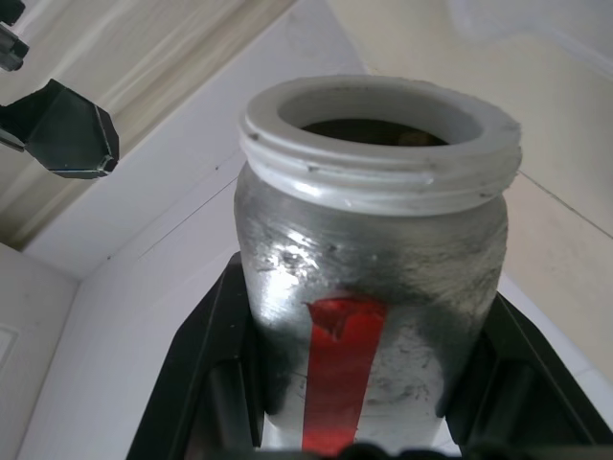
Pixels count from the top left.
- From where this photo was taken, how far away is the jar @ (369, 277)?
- 2.1 inches.
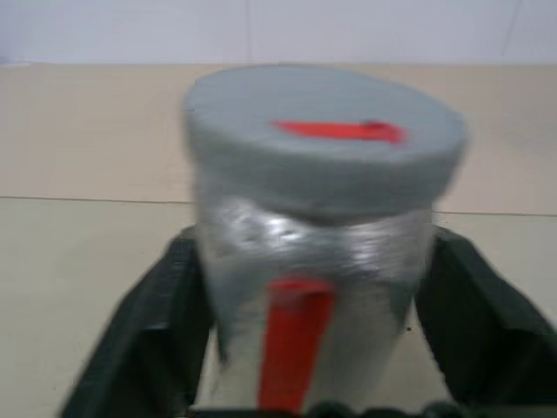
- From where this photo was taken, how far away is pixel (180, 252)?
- 2.8 inches.
